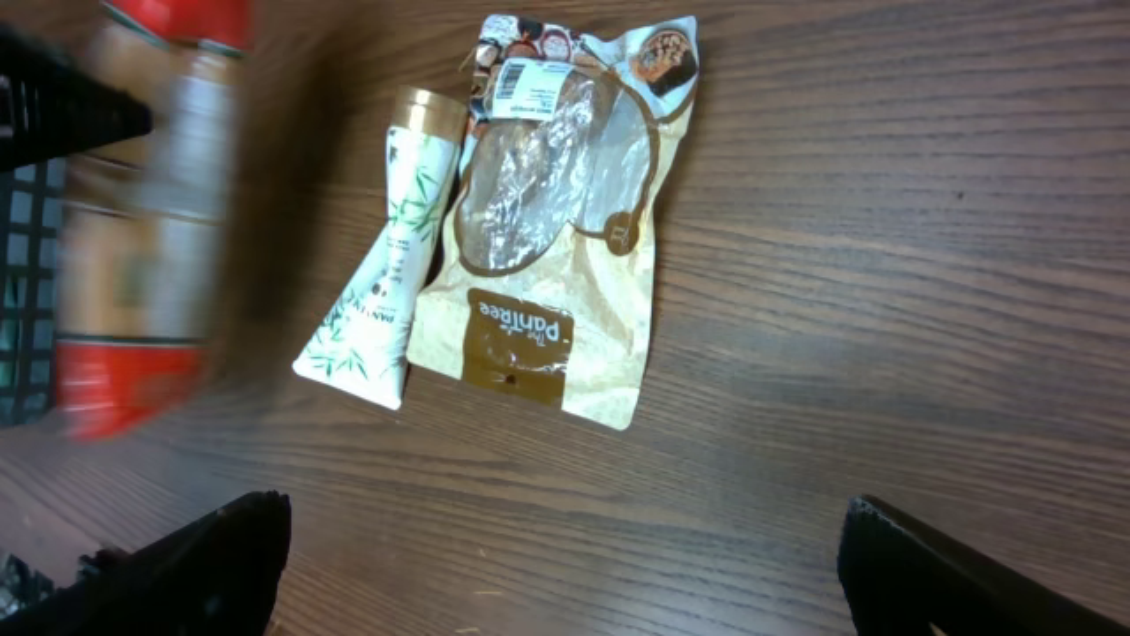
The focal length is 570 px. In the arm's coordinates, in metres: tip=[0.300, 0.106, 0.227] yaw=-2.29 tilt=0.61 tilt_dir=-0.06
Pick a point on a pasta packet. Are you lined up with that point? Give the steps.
Pasta packet: pixel (532, 325)
Going straight down, the gripper lands at: (732, 395)
Error right in the picture ~ -0.112 m
Error up in the picture ~ 0.039 m
Picture right, in the arm's axes = (cos(yaw), sin(yaw)) = (cos(-2.29), sin(-2.29)) = (-0.659, -0.752)
Picture up, in the arm's axes = (-sin(yaw), cos(yaw)) = (0.752, -0.659)
Move = error right * picture right + error up * picture up = -0.112 * (-0.659, -0.752) + 0.039 * (0.752, -0.659) = (0.103, 0.059) m
Goal = tip + move = (0.300, 0.106) + (0.103, 0.059) = (0.403, 0.165) m
Distance to move = sqrt(0.103**2 + 0.059**2) = 0.119 m
Lined up (within 0.02 m)? 0.119 >= 0.02, so no
